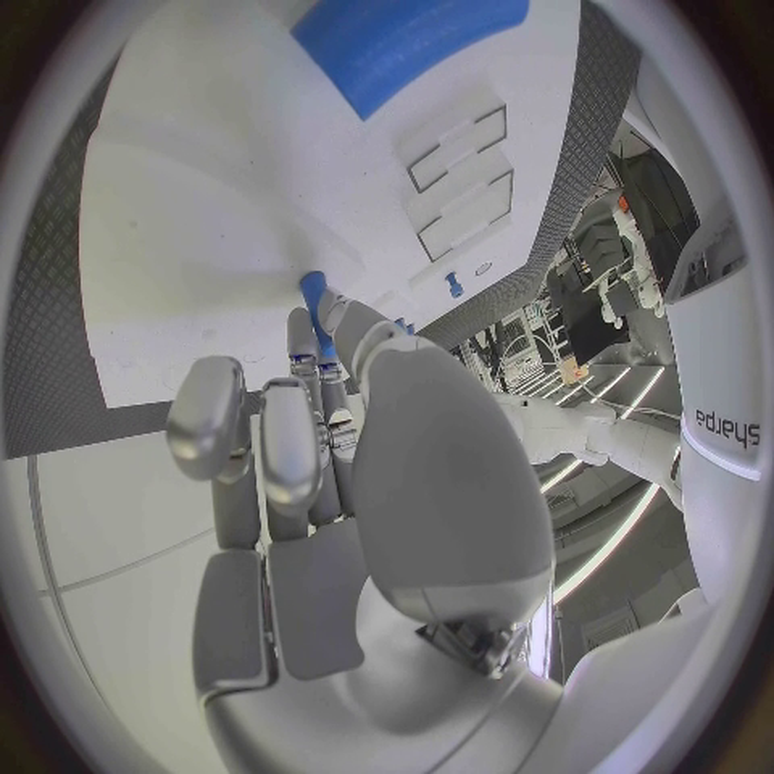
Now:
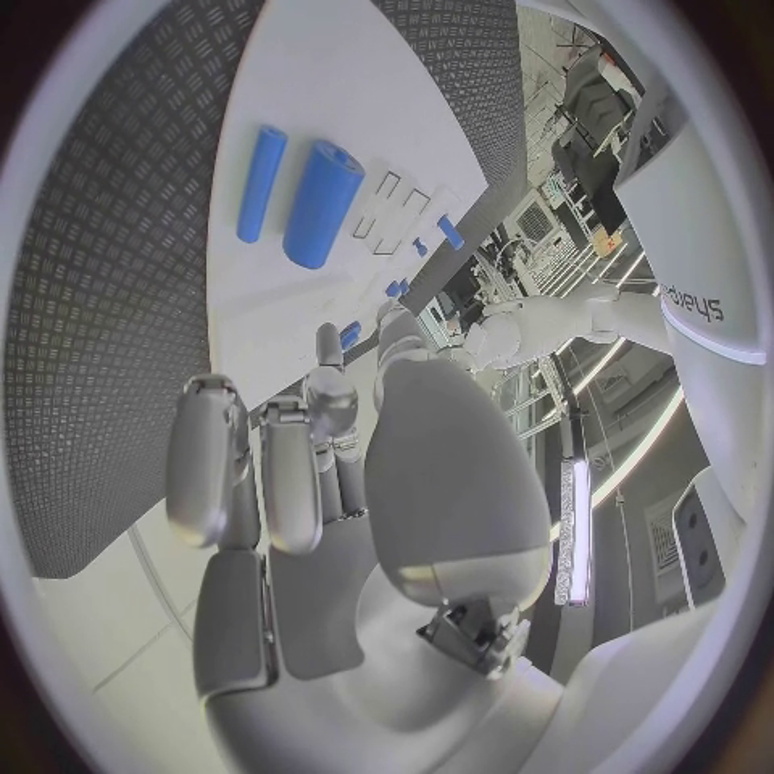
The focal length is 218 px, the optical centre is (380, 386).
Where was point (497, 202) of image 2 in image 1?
[513, 292]
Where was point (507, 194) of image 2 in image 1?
[523, 290]
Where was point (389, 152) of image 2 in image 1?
[514, 171]
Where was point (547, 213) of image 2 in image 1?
[527, 331]
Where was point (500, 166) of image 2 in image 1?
[539, 262]
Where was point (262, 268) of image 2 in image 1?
[349, 167]
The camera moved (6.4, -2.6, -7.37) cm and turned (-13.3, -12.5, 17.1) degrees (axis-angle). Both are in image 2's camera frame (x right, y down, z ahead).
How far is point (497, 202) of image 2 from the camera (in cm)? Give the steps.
In image 1: (513, 292)
Lens distortion: too large to triangulate
Estimated depth ≈ 38.6 cm
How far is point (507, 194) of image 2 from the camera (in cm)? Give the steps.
In image 1: (523, 290)
Lens distortion: too large to triangulate
Estimated depth ≈ 38.1 cm
